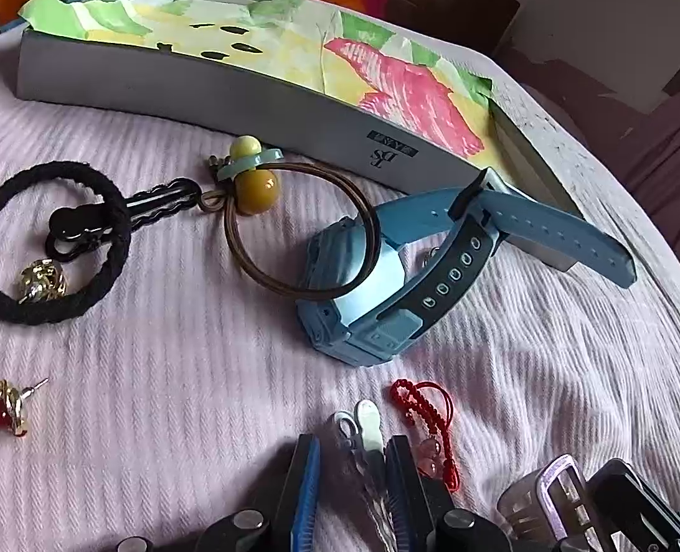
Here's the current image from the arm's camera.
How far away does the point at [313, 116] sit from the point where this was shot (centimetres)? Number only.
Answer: 14.7
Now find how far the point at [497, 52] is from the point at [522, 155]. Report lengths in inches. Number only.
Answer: 64.3
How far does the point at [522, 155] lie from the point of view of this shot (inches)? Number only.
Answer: 12.3
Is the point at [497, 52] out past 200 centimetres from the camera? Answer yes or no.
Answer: no
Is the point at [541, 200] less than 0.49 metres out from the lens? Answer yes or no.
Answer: yes
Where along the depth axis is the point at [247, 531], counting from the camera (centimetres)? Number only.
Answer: 6.2
